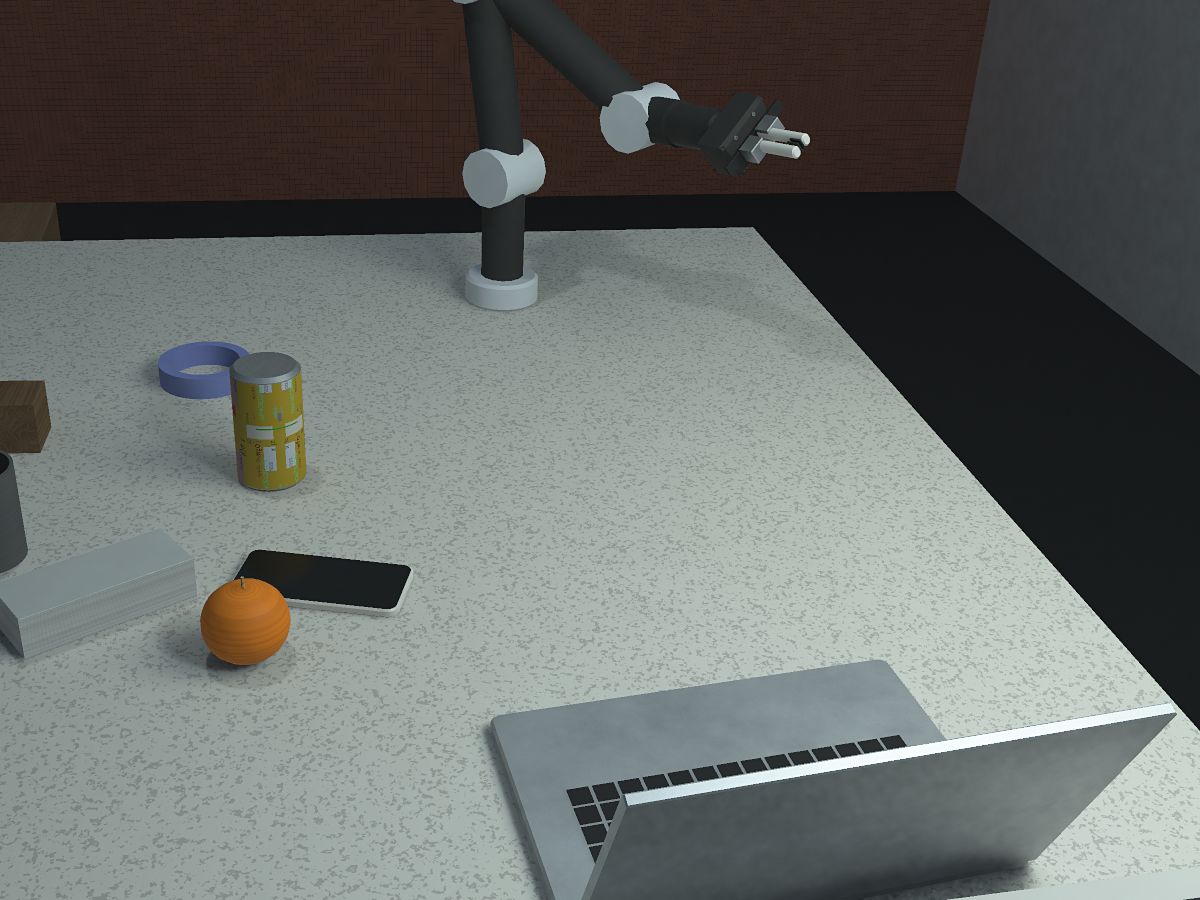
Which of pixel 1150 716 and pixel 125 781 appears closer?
pixel 1150 716

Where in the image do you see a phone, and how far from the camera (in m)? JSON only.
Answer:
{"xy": [331, 582], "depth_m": 1.202}

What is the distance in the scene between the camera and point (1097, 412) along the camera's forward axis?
366.5 cm

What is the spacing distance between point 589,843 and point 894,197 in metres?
4.55

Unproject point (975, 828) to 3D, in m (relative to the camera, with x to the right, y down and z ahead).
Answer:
(0.236, 0.238, 0.873)

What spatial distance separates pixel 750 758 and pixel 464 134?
404.0cm

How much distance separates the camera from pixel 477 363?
1624 millimetres

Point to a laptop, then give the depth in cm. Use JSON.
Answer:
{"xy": [800, 808], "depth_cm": 77.0}

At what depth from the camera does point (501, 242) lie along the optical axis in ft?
5.69

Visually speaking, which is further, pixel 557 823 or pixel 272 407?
pixel 272 407

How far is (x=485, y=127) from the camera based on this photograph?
167.6cm

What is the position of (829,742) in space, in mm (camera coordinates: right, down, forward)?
(173, 220, 1047)

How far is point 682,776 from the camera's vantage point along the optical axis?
100.4cm

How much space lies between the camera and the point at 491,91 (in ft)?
5.43

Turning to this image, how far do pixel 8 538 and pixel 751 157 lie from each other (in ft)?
2.76

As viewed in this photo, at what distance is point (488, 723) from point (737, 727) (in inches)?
7.48

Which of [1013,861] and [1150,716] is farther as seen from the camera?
[1013,861]

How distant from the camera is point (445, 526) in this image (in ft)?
4.29

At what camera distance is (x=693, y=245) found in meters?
2.02
